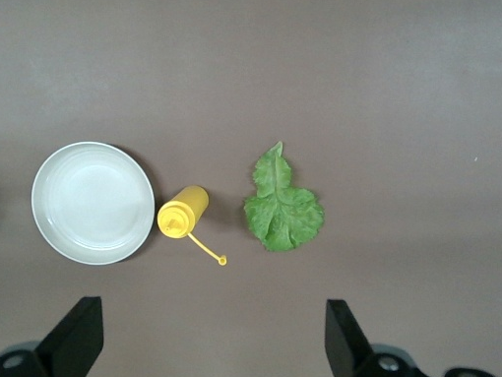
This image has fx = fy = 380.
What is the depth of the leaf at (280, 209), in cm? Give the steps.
Real size ≈ 13.7 cm
Edge pixels: (255, 168), (301, 243)
Size in pixels = √((301 - 255)² + (243 - 168)²) = 88 px
Distance from the camera = focal length · real size / size in pixels = 380 · 13.7 / 88 = 59.2 cm
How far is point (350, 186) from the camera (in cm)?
60.0
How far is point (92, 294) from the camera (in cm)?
64.5
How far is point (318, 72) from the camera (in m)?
0.580
